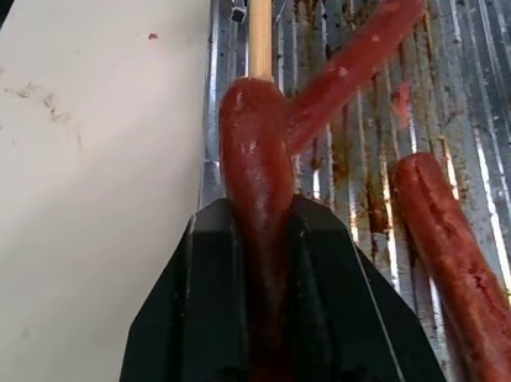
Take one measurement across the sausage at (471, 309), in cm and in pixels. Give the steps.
Real span ≈ 1.7 cm
Endpoints: (450, 318), (505, 297)
Span in pixels = √((505 - 450)² + (318 - 297)²) = 59 px
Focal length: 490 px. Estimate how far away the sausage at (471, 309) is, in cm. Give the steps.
Distance = focal length · real span / span in pixels = 490 · 1.7 / 59 = 14.1 cm
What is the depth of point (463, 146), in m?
0.18
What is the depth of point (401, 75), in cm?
19.3
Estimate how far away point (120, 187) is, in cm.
17.6
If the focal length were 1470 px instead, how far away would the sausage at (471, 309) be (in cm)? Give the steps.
Distance = focal length · real span / span in pixels = 1470 · 1.7 / 59 = 42.4 cm
